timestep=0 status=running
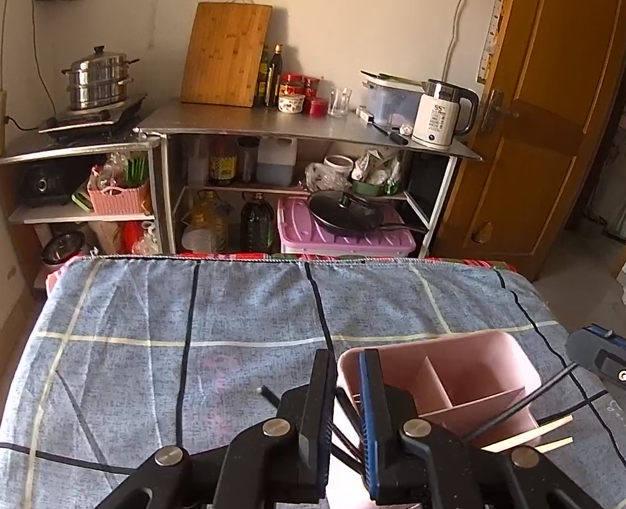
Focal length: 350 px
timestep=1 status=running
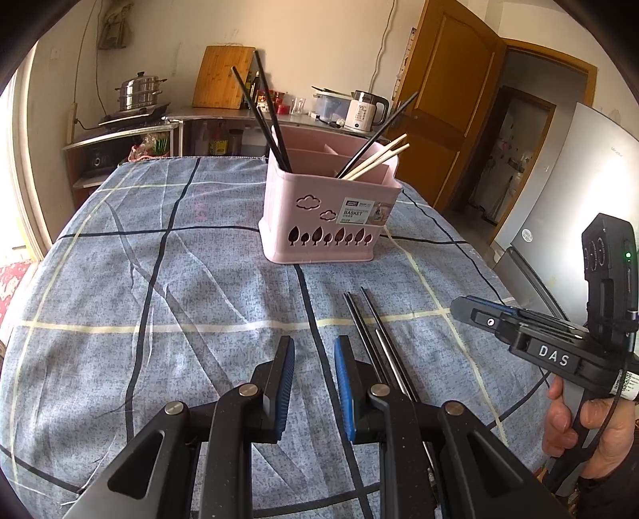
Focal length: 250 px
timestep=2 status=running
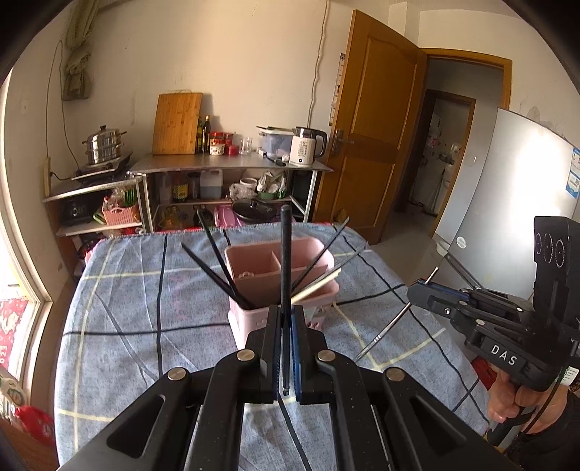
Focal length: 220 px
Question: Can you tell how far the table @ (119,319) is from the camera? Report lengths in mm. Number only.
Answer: 307

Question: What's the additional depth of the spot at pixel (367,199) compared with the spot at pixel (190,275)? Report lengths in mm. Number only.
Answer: 1305

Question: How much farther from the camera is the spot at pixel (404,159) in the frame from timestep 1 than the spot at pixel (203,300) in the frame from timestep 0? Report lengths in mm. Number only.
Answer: 979

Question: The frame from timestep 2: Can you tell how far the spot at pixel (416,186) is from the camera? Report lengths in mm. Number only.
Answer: 3053

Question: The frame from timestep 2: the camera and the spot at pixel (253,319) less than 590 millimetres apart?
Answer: yep

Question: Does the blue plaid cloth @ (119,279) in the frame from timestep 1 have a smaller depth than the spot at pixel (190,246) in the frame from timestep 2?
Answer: yep

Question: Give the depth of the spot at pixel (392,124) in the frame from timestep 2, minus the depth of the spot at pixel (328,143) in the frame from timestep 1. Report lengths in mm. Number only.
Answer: 1082

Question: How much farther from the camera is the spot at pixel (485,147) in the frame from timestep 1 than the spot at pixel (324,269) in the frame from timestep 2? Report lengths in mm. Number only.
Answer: 1960

